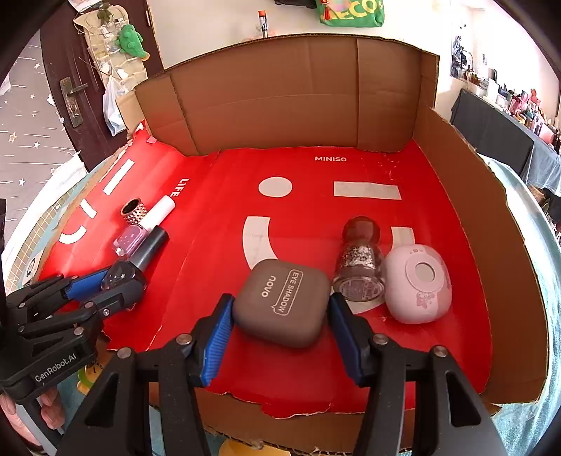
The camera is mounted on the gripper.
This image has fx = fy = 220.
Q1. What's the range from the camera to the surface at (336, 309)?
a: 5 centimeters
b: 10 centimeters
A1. b: 10 centimeters

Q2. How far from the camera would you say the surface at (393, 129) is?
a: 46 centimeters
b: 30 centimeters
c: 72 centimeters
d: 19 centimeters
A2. d: 19 centimeters

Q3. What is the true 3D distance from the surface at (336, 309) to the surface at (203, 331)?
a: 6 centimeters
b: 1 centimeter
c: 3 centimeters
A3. a: 6 centimeters

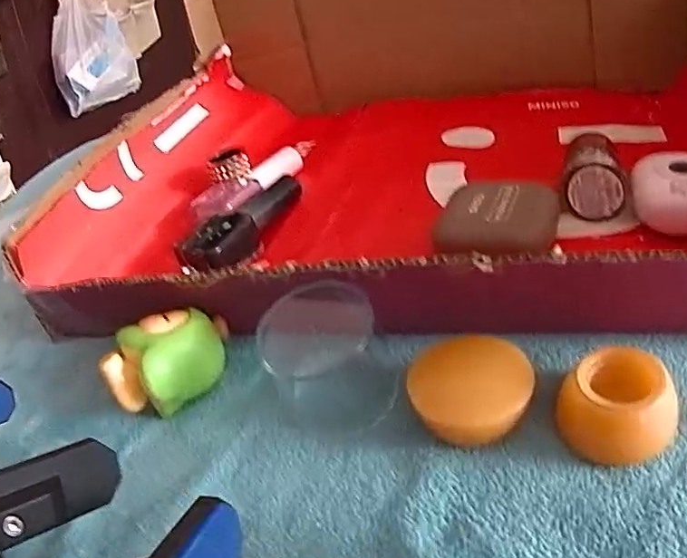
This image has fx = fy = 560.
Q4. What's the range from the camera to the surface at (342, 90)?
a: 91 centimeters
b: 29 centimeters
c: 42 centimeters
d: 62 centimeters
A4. c: 42 centimeters

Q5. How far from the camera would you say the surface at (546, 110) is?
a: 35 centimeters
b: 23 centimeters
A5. a: 35 centimeters

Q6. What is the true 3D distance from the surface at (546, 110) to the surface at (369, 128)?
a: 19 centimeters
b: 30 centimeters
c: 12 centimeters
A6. c: 12 centimeters

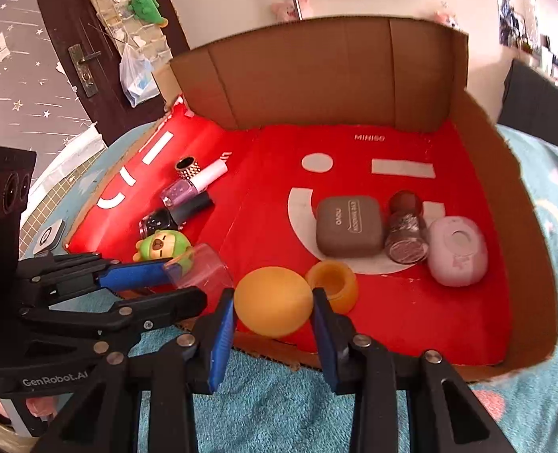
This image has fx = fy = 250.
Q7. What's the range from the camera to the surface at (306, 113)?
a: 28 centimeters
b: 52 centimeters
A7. a: 28 centimeters

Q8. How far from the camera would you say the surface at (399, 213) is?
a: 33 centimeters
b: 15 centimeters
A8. b: 15 centimeters

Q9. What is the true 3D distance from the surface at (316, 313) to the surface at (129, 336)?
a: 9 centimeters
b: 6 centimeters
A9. a: 9 centimeters

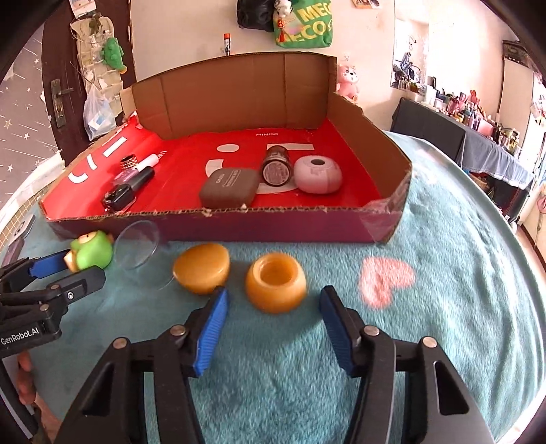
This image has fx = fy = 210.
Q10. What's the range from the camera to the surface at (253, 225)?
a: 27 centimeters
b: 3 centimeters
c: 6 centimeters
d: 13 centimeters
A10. d: 13 centimeters

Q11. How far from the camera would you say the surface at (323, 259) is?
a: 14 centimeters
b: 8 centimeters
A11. a: 14 centimeters

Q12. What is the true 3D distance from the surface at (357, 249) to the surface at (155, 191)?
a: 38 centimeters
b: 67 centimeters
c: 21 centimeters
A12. c: 21 centimeters

